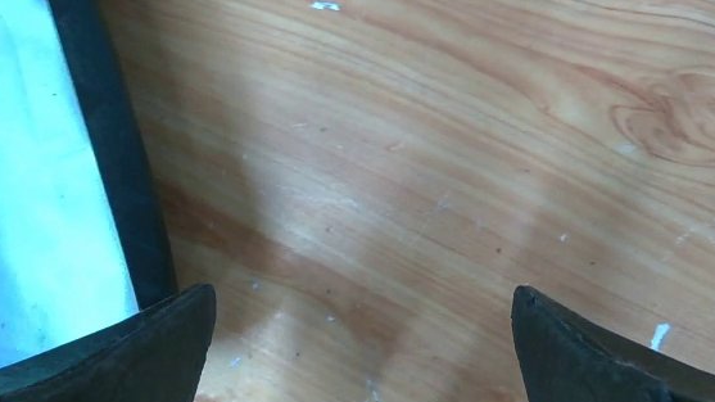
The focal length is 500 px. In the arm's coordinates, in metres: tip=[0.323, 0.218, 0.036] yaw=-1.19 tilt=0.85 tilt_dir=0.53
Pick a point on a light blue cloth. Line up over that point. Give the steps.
Light blue cloth: at (54, 284)
Spot straight below the gripper: (374, 288)
Offset right in the picture ≈ -0.104 m
Offset up in the picture ≈ 0.002 m
Picture right, in the arm's axes = (cos(yaw), sin(yaw)) = (cos(-1.19), sin(-1.19)) = (0.372, -0.928)
Picture up, in the arm's axes = (-sin(yaw), cos(yaw)) = (0.928, 0.372)
Move = offset right × picture right + offset up × picture up = -0.104 × (0.372, -0.928) + 0.002 × (0.928, 0.372) = (-0.037, 0.097) m
Target = tip + move = (0.323, 0.218) + (-0.037, 0.097) = (0.286, 0.315) m
Length of the move = √((-0.037)² + 0.097²) = 0.104 m
Lined up before moving (within 0.02 m)? 0.104 ≥ 0.02, so no
